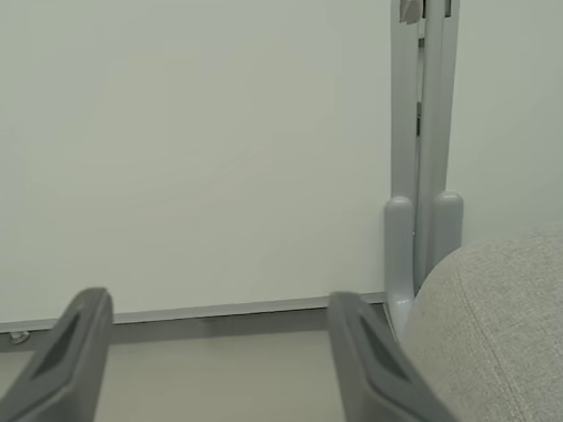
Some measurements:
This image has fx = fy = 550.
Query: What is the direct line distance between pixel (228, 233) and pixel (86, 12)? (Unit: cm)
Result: approx. 35.4 centimetres
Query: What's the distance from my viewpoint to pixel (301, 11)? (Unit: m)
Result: approx. 0.691 metres
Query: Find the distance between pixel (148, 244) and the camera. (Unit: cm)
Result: approx. 81.3 centimetres
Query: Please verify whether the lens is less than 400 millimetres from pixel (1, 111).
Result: no
